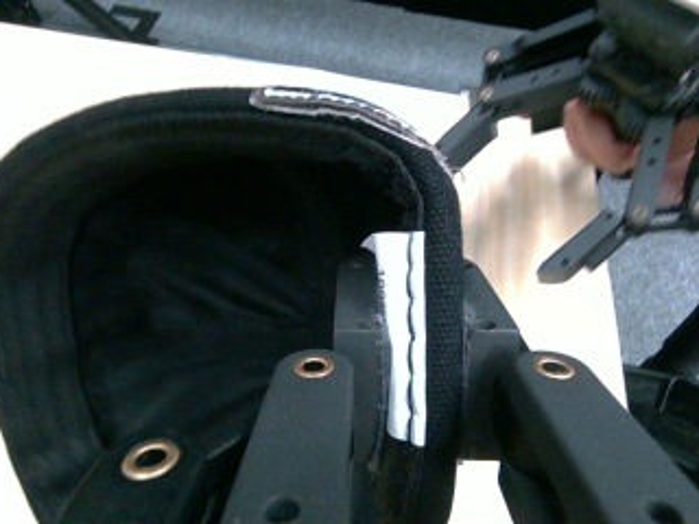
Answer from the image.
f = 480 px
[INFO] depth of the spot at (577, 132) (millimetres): 244
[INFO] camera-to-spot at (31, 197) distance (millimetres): 115
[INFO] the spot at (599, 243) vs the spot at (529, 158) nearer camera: spot at (599, 243)
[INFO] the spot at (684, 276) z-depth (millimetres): 1107
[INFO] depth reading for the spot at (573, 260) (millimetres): 193
